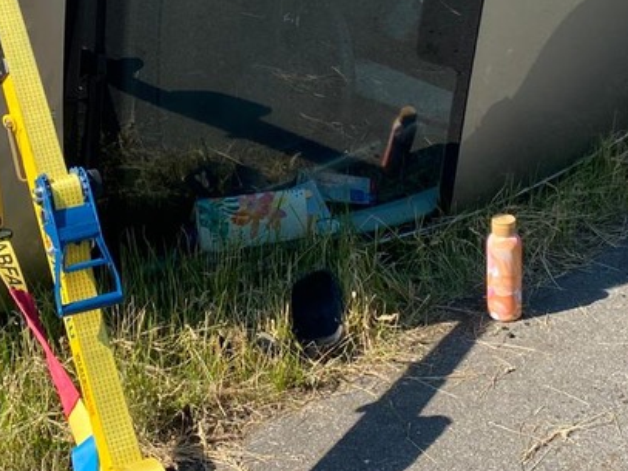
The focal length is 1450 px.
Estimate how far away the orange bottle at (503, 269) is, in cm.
314.1
